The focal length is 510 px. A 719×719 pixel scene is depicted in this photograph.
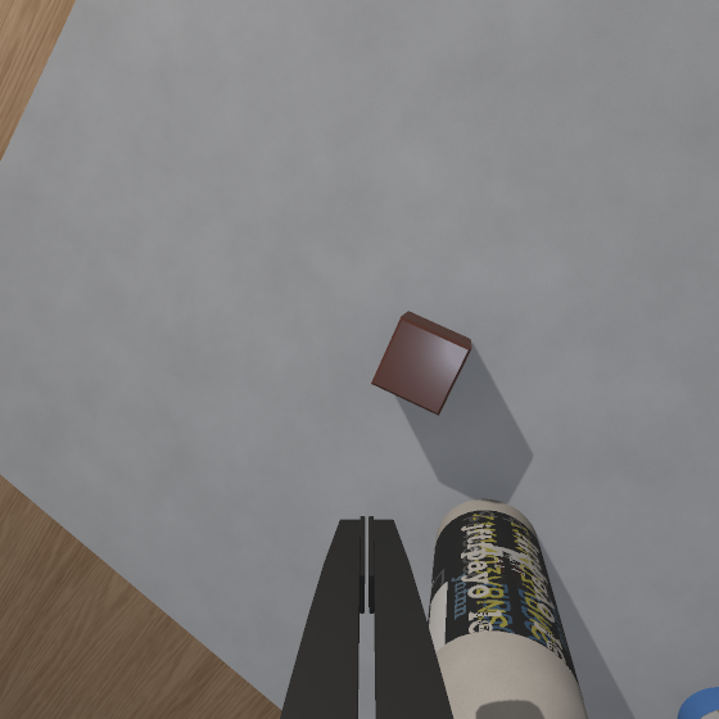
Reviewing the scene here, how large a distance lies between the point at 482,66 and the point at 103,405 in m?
0.315

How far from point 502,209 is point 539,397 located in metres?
0.107

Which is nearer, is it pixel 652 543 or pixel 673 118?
pixel 673 118

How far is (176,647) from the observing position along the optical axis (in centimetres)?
148.6

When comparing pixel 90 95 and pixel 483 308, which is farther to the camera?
pixel 90 95

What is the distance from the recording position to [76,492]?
36.5 centimetres

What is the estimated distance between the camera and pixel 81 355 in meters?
0.345

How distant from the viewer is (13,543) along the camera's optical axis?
5.053 ft

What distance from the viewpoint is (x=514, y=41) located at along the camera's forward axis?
10.30 inches

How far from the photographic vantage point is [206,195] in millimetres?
308

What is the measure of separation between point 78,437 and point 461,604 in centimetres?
28.3

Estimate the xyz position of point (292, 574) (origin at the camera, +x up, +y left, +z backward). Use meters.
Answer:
(-0.145, 0.045, -0.342)

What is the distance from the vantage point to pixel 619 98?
257 millimetres

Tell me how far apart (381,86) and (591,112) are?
11.1cm

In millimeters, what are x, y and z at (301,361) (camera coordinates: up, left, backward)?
(-1, 36, -314)

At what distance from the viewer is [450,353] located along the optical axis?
0.256m

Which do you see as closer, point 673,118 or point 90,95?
point 673,118

